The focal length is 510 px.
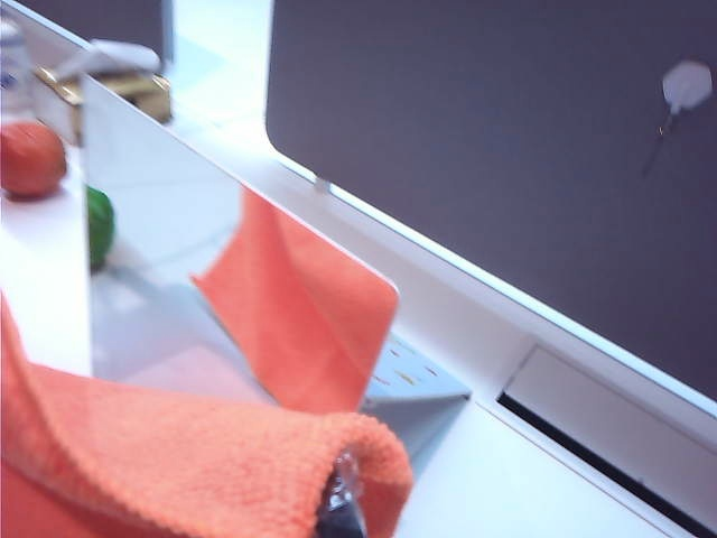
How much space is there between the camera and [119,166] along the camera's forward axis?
0.238 meters

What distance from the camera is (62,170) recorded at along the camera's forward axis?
0.515 metres

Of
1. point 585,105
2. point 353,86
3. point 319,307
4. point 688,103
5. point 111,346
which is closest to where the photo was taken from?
point 319,307

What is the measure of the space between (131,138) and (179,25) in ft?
3.109

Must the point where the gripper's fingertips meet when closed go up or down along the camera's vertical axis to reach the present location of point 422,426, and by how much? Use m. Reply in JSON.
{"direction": "down", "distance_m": 0.084}

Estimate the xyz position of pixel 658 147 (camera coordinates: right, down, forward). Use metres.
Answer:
(0.223, -0.091, 0.390)

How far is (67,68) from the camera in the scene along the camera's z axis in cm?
60.0

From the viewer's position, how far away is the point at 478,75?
1.478 ft

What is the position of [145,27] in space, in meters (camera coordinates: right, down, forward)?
(-0.305, -0.333, 0.711)

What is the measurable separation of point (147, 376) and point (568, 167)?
14.26 inches

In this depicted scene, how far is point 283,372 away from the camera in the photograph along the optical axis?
7.79 inches

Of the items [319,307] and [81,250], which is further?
[81,250]

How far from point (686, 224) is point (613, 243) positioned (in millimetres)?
56

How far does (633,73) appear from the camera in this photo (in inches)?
14.96

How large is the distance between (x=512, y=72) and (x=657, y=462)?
341 mm

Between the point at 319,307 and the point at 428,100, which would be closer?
the point at 319,307

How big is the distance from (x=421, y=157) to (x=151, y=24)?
44.9cm

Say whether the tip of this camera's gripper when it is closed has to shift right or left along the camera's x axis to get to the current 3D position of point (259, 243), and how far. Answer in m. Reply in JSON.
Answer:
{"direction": "left", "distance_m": 0.030}

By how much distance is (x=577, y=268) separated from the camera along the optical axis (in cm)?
46.9

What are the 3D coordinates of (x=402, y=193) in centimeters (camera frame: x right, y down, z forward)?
(4.1, -8.1, 55.6)

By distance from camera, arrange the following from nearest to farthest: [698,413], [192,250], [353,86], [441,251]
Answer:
[192,250] < [698,413] < [353,86] < [441,251]

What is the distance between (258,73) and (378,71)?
47.2 cm

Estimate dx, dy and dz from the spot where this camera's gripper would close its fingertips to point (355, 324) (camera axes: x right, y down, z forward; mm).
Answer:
(6, -18, 75)

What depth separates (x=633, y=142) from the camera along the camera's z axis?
1.309 ft

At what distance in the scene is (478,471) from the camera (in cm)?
37.7

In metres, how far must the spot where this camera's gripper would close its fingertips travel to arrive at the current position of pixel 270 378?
0.112

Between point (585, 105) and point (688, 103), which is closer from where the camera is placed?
point (688, 103)
